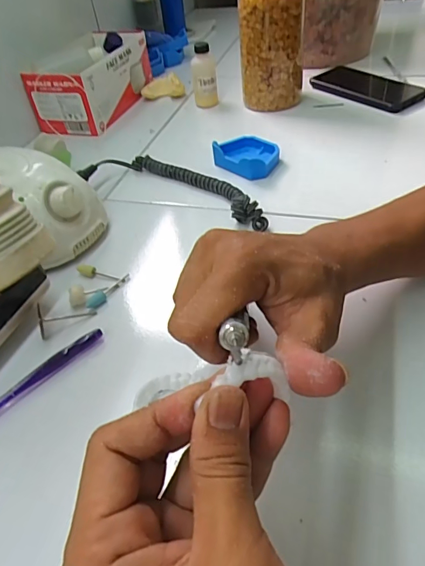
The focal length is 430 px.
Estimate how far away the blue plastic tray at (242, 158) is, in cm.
52.2
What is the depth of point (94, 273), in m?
0.398
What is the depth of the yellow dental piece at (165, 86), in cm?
71.4
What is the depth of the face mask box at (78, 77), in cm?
67.7
